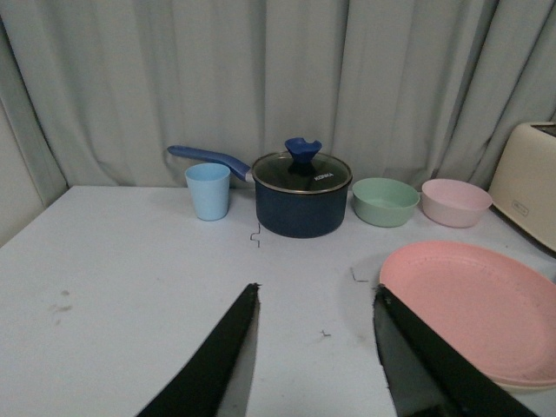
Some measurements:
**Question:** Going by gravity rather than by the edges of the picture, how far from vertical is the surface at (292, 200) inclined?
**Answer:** About 7°.

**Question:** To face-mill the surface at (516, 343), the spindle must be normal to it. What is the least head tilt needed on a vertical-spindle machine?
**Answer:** About 2°.

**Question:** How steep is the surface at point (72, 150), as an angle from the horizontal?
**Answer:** About 77°.

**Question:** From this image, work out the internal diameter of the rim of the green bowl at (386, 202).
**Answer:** About 116 mm.

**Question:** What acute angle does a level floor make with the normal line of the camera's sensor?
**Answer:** About 29°.

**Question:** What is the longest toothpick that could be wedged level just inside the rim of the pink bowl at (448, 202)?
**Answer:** About 116 mm.

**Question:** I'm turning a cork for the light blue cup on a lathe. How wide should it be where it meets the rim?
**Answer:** About 68 mm.

